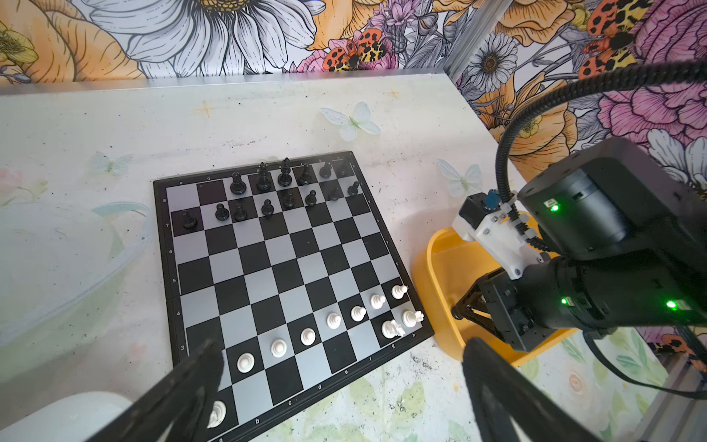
Tell me, which is farther from the gripper's fingertips: the end white pawn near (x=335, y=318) or the yellow tray near (x=453, y=261)?
The yellow tray
If the gripper wants to steer clear of the board near (x=259, y=275), which way should it move laterally?
Right
